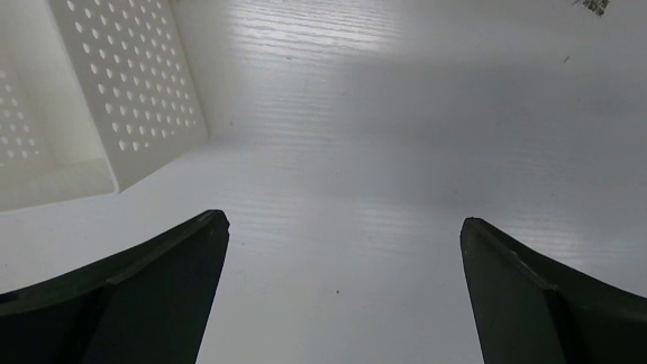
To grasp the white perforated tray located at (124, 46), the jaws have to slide left.
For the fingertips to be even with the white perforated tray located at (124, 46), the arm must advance 11 cm.
